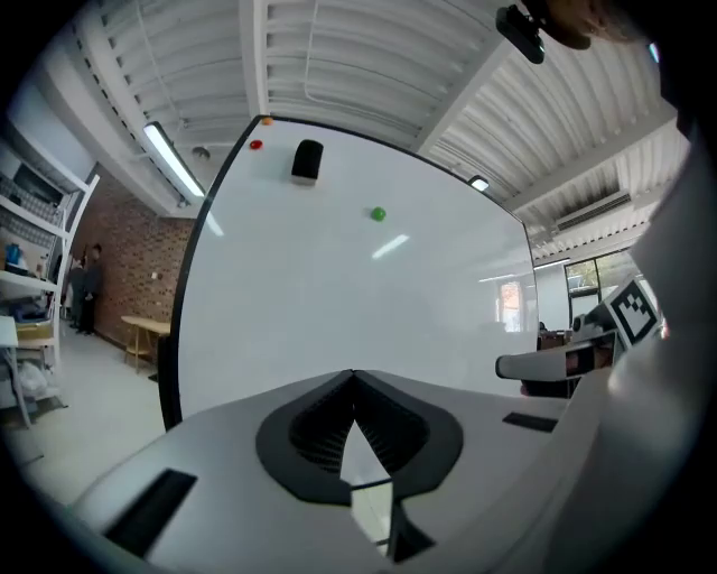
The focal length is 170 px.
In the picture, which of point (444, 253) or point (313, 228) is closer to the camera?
point (313, 228)

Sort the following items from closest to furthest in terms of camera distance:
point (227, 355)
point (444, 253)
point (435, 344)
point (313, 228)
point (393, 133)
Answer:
point (227, 355) < point (313, 228) < point (435, 344) < point (444, 253) < point (393, 133)

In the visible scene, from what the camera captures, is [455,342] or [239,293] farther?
[455,342]

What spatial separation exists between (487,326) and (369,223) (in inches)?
17.62

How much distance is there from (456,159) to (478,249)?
1.896 metres

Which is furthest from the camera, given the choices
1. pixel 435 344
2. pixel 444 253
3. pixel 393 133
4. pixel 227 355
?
pixel 393 133

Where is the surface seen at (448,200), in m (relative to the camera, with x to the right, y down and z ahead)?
(0.277, -0.258, 0.447)

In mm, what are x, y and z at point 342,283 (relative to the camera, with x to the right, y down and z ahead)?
(-28, -3, 305)

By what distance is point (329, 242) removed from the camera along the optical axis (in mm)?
310

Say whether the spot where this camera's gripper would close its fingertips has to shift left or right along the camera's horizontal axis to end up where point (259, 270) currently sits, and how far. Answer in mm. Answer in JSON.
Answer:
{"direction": "left", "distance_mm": 175}

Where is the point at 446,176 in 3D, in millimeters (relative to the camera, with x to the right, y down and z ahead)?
(300, -366, 475)

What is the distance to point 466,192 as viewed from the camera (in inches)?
19.52

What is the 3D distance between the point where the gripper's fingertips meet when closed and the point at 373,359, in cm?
21.1

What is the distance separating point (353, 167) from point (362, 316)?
34.6 centimetres

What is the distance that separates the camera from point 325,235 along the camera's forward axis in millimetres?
309

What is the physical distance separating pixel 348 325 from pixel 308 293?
9.1cm

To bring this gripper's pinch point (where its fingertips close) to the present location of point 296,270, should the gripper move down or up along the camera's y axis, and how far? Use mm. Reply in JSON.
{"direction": "up", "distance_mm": 78}

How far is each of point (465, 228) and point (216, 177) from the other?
0.654m

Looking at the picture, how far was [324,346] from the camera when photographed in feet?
0.912

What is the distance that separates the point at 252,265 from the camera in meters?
0.262

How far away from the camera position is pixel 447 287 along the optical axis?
1.257 ft

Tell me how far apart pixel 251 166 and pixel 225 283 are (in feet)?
0.843

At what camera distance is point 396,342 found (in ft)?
1.050

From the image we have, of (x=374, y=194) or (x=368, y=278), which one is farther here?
(x=374, y=194)

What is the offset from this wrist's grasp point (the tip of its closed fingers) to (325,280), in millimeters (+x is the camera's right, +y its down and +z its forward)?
(-65, -60, 186)

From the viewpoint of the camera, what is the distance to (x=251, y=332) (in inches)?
9.64

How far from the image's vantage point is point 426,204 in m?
0.410
